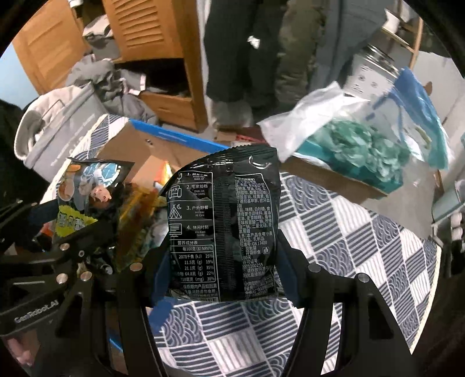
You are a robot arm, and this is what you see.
Out of the blue-and-white patterned cloth located at <228, 339> and the black packet located at <223, 198>, the one further from the camera is the blue-and-white patterned cloth.
Edge to edge, the black packet located at <223, 198> spans 6.5 cm.
